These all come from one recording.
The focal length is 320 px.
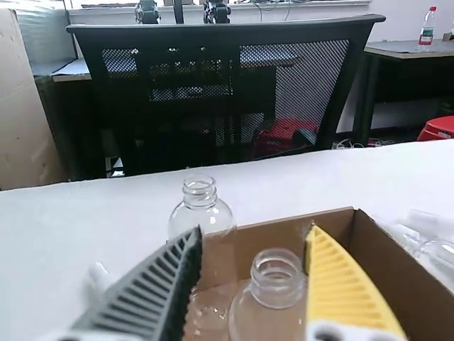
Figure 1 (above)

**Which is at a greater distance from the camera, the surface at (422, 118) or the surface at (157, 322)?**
surface at (422, 118)

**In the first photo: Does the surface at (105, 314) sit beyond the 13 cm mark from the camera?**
No

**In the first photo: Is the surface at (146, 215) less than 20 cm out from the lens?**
No

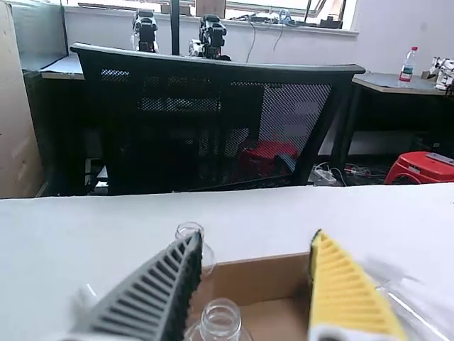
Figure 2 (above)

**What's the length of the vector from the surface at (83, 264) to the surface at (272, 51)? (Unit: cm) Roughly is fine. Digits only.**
169

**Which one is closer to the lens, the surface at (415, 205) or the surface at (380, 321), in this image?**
surface at (380, 321)

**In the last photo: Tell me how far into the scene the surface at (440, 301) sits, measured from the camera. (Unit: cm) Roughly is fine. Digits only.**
29

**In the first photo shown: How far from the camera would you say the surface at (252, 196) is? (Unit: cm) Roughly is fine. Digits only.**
38

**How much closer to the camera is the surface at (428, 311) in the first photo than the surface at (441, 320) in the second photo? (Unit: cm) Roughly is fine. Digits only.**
7

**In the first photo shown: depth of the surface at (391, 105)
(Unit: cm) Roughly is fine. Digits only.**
198

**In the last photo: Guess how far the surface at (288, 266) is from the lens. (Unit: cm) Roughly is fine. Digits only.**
27

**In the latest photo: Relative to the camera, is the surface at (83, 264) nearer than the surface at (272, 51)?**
Yes

